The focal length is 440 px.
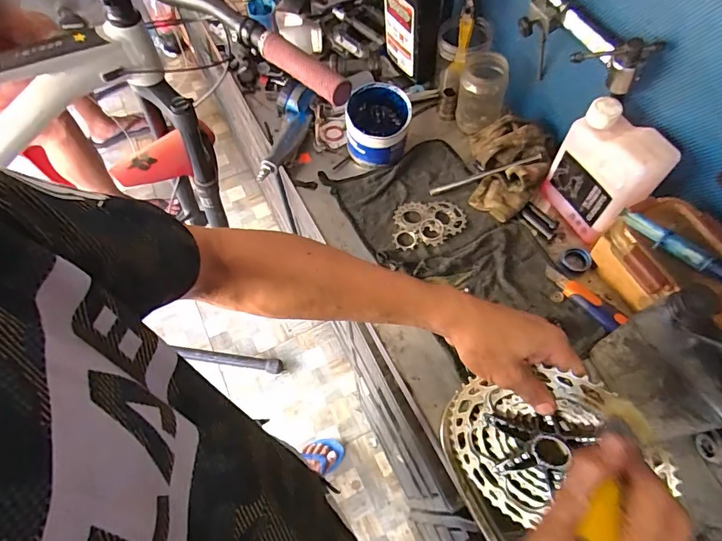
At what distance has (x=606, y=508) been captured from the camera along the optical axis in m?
0.28

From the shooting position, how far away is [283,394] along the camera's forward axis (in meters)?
1.40

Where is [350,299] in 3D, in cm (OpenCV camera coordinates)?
(-0.9, 2.6, 38.3)

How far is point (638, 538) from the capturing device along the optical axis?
10.07 inches

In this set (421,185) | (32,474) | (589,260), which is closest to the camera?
(32,474)

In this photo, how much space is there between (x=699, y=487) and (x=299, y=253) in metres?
0.53

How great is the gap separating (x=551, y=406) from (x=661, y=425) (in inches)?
7.62

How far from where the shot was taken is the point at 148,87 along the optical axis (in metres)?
0.73

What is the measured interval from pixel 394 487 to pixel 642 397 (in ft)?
3.10

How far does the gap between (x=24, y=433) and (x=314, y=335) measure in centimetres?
130.5

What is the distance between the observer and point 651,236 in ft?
1.63

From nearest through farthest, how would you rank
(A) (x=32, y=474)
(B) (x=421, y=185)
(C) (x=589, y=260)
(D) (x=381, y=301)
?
1. (A) (x=32, y=474)
2. (D) (x=381, y=301)
3. (C) (x=589, y=260)
4. (B) (x=421, y=185)

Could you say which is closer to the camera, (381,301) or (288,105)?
(381,301)

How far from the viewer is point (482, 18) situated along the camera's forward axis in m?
0.73

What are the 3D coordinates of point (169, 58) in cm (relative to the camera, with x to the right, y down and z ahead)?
(-90.2, -99.9, 210.4)

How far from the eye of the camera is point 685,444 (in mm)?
518

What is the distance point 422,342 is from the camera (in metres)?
0.59

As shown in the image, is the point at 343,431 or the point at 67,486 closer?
the point at 67,486

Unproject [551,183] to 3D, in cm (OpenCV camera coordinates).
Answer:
(29.0, -13.3, 66.6)

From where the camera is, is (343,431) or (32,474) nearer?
(32,474)

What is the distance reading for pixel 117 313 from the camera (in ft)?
0.84

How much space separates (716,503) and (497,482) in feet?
0.87

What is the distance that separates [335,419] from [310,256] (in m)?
1.08
